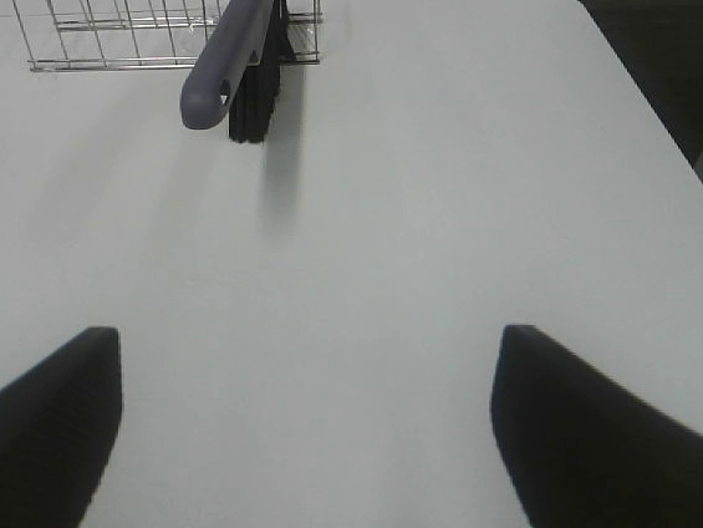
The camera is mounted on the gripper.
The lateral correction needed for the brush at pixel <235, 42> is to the left.
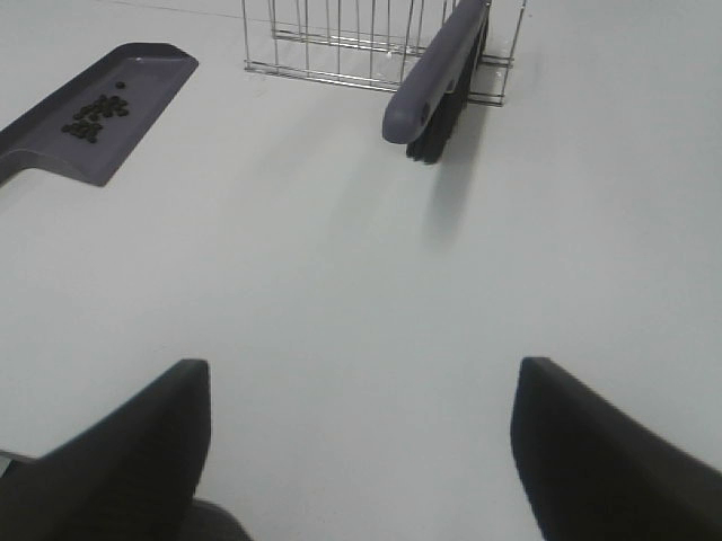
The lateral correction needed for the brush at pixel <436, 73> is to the right.
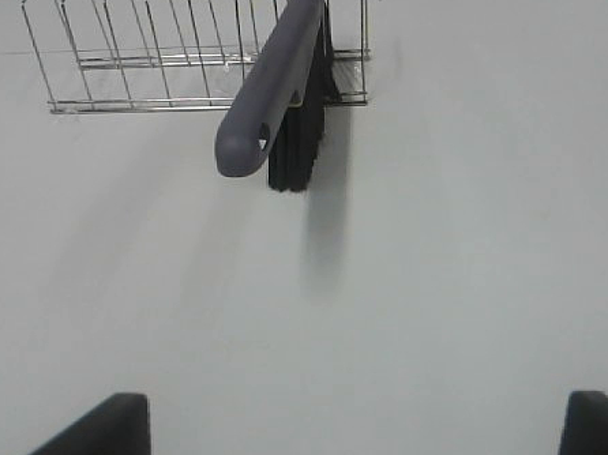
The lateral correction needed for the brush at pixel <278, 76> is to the left.
